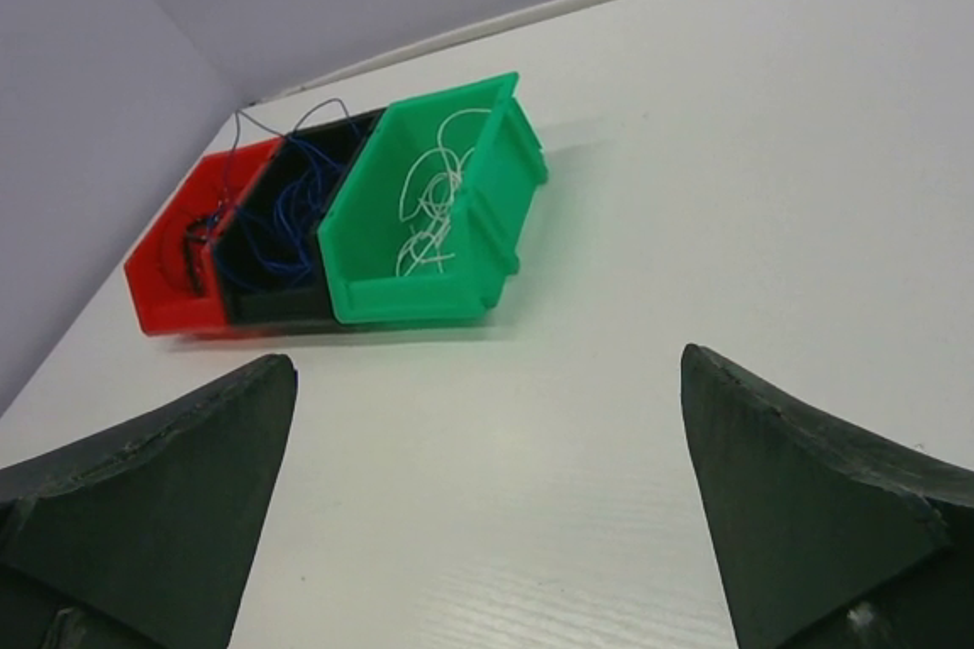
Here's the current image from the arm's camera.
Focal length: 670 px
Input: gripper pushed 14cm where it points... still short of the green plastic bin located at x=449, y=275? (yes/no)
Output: Yes.
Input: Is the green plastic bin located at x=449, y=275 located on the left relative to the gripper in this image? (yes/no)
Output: Yes.
